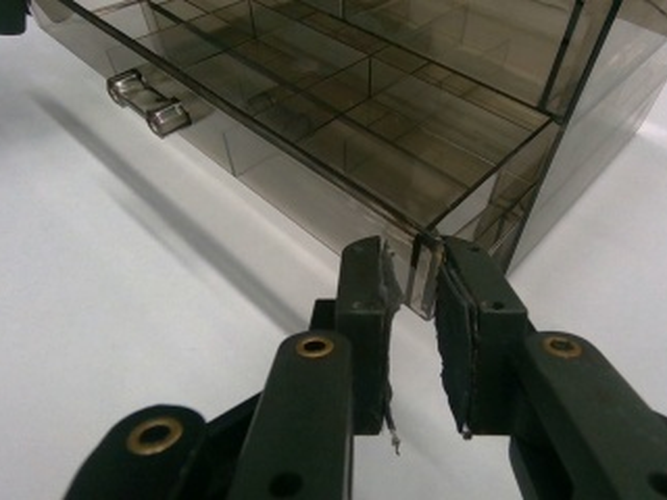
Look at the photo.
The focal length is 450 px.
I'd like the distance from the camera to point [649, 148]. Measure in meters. The z-distance from the camera to point [649, 148] is 0.209 m.
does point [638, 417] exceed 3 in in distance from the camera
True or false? false
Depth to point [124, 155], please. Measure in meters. From the lens, point [124, 155] is about 0.222 m away.
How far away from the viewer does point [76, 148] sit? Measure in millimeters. The camera is separated from point [76, 148] by 226 mm.
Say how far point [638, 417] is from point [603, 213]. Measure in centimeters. Straight-line distance, point [638, 417] to point [603, 213]: 16.0 cm.
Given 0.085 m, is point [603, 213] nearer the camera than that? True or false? false
